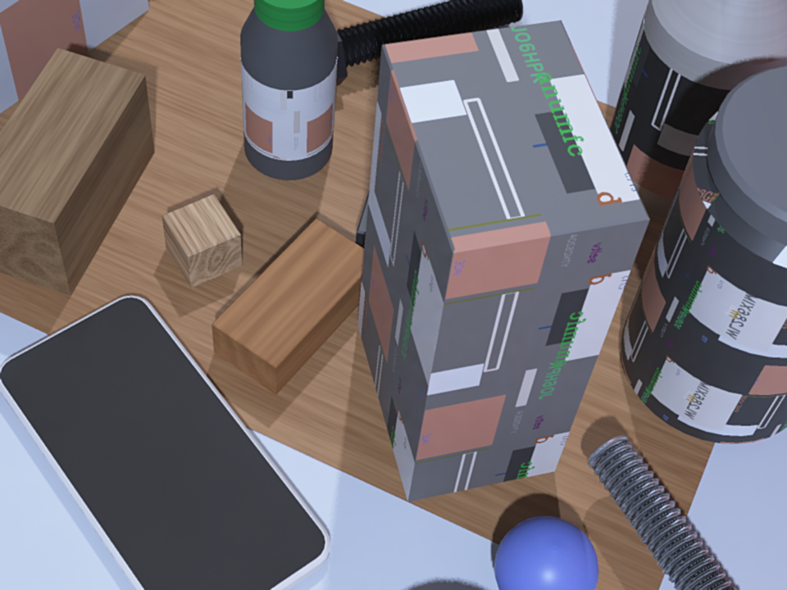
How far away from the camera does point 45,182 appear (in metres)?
0.559

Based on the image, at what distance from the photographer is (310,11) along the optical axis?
1.832 ft

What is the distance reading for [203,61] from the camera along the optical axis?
0.675 m

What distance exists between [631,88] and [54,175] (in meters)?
0.256

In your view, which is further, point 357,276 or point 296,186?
point 296,186

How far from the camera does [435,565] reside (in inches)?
21.06

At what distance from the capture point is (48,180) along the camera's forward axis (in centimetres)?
56.0

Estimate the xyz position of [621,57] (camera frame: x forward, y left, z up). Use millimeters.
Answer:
(697, -118, 123)

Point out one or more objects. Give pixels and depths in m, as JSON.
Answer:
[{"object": "block", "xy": [70, 167], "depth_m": 0.565}]

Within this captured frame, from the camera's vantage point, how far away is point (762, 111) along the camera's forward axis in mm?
476

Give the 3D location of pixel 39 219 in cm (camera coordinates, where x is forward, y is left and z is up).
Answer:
(54.9, 14.5, 3.1)

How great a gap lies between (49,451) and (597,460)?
22.0cm

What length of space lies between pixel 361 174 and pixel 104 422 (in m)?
0.176

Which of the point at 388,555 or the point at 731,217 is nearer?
the point at 731,217

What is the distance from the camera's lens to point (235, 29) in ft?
2.261

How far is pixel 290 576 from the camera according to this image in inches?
20.44

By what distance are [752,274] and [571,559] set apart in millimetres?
124

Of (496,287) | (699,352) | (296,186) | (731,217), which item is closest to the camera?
(496,287)
